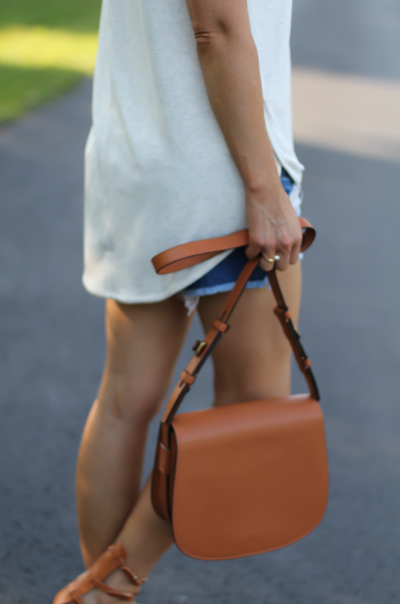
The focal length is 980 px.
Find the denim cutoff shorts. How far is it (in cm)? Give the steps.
Pixel: (233, 264)
Endpoints: (189, 314), (300, 187)
Apparent span = sqrt((300 - 189)^2 + (314 - 187)^2) = 169 px
Physical span ≈ 24.5 cm
Depth = focal length * physical span / apparent span = 980 * 24.5 / 169 = 142.1 cm
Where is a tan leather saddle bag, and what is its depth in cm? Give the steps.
Pixel: (239, 446)
Endpoints: (234, 233), (243, 554)
Apparent span = sqrt((243 - 234)^2 + (554 - 233)^2) = 321 px
Physical span ≈ 47.9 cm
Depth = focal length * physical span / apparent span = 980 * 47.9 / 321 = 146.2 cm
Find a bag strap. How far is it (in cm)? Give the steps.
Pixel: (220, 323)
Endpoints: (166, 446), (246, 229)
Apparent span = sqrt((246 - 166)^2 + (446 - 229)^2) = 231 px
Physical span ≈ 33.4 cm
Depth = focal length * physical span / apparent span = 980 * 33.4 / 231 = 141.7 cm
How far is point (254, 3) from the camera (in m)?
1.36
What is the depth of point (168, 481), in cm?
145.4
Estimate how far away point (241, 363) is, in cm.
150.6
